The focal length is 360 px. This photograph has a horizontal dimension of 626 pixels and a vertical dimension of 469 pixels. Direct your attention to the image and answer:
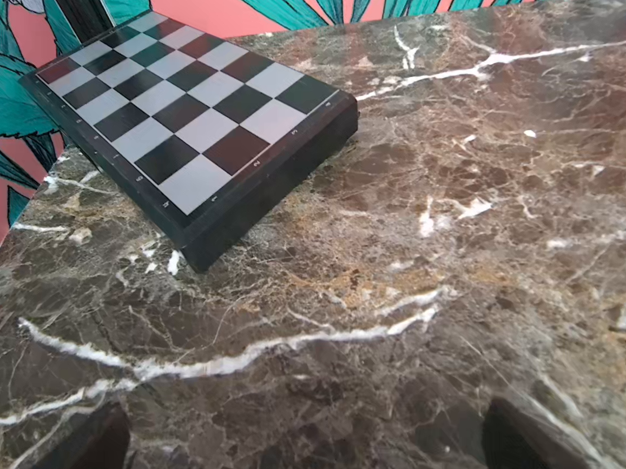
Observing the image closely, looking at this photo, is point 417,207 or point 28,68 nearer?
point 417,207

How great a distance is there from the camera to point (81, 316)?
203 millimetres

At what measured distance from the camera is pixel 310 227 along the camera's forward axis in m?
0.217

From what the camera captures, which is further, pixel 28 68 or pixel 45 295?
pixel 28 68

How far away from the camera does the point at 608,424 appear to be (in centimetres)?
14.4

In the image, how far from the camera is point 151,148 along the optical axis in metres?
0.235

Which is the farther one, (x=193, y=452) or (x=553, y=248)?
(x=553, y=248)

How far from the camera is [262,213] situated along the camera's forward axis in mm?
221

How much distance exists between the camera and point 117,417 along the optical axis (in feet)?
0.302

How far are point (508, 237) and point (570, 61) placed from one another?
0.173 m

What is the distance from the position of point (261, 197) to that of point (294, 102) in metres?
0.072

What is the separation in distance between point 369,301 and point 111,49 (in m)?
0.324

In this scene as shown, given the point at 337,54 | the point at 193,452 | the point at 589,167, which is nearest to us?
the point at 193,452

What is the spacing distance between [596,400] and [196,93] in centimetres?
28.0

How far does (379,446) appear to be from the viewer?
0.492ft

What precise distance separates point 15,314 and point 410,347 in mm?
221

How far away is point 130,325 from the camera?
196 millimetres

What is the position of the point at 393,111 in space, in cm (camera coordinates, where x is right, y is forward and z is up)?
(6.0, 26.8, 8.7)

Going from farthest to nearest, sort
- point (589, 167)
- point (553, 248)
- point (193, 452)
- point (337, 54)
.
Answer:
point (337, 54), point (589, 167), point (553, 248), point (193, 452)

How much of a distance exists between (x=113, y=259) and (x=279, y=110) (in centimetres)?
13.8

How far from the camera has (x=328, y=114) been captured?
23.0cm

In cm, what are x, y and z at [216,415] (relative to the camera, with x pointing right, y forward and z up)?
(-4.3, 16.5, -7.4)

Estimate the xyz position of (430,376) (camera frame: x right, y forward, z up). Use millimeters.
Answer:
(50, 162, -57)
